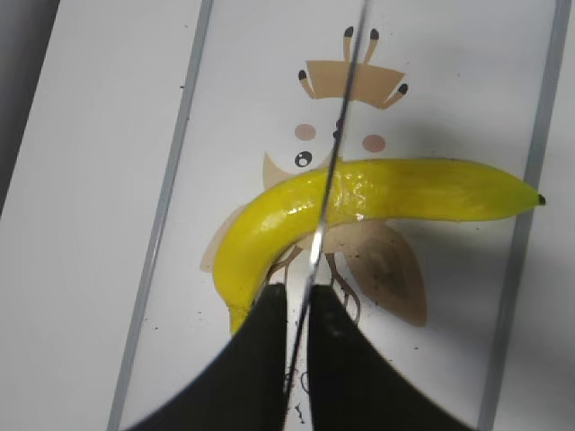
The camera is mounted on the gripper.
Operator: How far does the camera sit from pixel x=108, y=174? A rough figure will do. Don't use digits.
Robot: Thirty-one centimetres
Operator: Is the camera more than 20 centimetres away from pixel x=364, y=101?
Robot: Yes
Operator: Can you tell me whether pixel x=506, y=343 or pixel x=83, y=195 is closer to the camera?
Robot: Pixel x=506, y=343
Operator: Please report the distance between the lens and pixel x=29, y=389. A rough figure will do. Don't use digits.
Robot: Thirty-two centimetres
